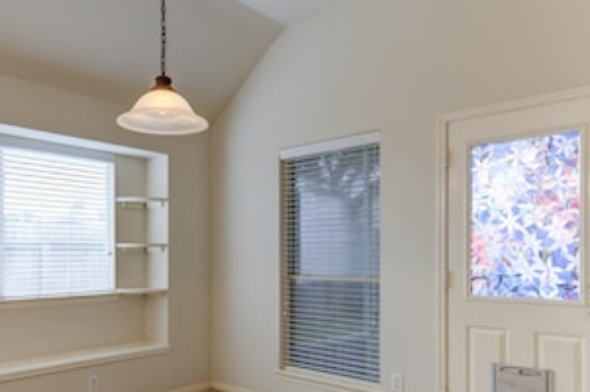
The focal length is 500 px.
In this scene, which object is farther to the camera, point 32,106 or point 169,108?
point 32,106

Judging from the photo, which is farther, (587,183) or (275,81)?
(275,81)

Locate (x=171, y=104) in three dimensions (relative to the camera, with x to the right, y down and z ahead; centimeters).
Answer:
(-60, -43, 240)

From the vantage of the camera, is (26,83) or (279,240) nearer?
(26,83)

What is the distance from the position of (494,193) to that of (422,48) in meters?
1.14

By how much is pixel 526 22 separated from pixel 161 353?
372 centimetres

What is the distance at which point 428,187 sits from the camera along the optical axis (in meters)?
3.68

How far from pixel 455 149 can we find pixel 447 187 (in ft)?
0.82

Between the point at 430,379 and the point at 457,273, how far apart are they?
0.77 metres

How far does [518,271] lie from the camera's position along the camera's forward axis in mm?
3328

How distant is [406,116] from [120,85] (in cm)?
228

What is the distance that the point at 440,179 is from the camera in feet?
11.9

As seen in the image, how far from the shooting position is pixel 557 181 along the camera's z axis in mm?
3259

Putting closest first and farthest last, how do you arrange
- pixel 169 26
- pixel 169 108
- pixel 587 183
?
1. pixel 169 108
2. pixel 587 183
3. pixel 169 26

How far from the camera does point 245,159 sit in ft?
15.6

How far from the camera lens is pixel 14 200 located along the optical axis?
3.83 metres

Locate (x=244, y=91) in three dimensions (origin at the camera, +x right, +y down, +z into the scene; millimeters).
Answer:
(-511, -955, 4793)

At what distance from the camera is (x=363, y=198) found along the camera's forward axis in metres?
4.08

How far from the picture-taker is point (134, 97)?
14.1 ft

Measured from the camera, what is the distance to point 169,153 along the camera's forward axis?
465cm

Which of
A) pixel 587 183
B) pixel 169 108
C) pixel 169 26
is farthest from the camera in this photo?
pixel 169 26

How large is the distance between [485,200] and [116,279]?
310 centimetres

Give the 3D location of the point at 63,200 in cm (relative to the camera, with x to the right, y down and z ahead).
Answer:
(-204, 5, 417)
